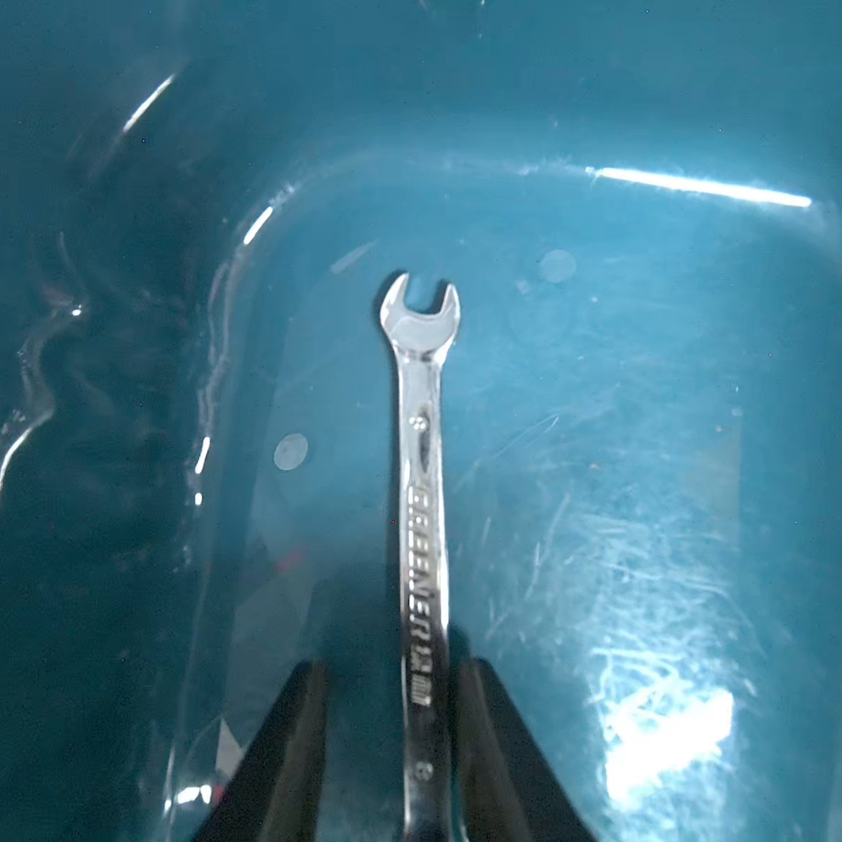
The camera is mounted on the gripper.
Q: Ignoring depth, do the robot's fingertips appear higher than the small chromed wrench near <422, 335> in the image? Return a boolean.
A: False.
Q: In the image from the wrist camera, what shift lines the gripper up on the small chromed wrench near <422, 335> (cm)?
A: 0.6 cm to the right and 5.8 cm up.
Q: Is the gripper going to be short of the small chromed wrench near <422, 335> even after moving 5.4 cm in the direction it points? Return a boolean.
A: False
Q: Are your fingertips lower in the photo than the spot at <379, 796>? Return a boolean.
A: False.
